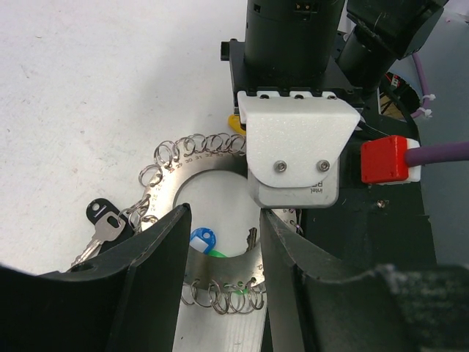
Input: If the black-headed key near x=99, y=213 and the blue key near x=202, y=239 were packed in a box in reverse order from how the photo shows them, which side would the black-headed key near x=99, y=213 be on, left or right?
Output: Right
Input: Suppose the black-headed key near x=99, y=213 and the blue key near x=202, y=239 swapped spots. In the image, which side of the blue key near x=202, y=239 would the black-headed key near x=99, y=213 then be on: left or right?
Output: Right
